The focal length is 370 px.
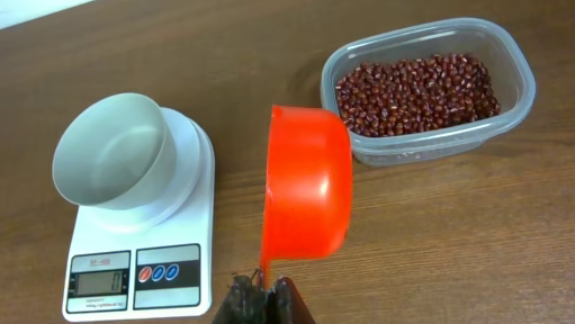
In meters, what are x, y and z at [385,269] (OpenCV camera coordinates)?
(0.083, 0.092, 0.317)

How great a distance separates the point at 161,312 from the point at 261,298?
28.6 centimetres

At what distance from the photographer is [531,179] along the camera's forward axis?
0.327 m

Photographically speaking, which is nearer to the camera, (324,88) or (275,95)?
(324,88)

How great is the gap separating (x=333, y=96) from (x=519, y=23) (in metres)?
0.243

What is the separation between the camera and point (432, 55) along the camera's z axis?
13.75 inches

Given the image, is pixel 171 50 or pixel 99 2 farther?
pixel 99 2

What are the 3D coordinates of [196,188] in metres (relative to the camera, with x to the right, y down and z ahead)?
(-0.092, 0.027, 0.363)

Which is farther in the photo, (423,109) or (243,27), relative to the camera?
(243,27)

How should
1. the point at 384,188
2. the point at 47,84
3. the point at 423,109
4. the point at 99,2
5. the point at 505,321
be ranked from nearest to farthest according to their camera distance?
1. the point at 505,321
2. the point at 423,109
3. the point at 384,188
4. the point at 47,84
5. the point at 99,2

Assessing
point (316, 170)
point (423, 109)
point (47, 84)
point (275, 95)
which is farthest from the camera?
point (47, 84)

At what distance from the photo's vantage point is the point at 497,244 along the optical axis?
0.308 metres

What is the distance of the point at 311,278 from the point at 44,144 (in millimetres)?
399

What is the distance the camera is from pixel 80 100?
496mm

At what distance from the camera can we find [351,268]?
0.323 meters

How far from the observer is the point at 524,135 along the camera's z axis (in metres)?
0.347

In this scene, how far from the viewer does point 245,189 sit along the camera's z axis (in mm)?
379

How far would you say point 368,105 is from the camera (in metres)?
0.329

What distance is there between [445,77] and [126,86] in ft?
1.296

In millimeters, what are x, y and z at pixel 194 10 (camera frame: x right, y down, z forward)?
(-139, -224, 533)

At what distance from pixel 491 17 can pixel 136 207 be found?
43.2cm

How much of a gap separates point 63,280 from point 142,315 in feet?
0.385

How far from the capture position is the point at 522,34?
1.306ft
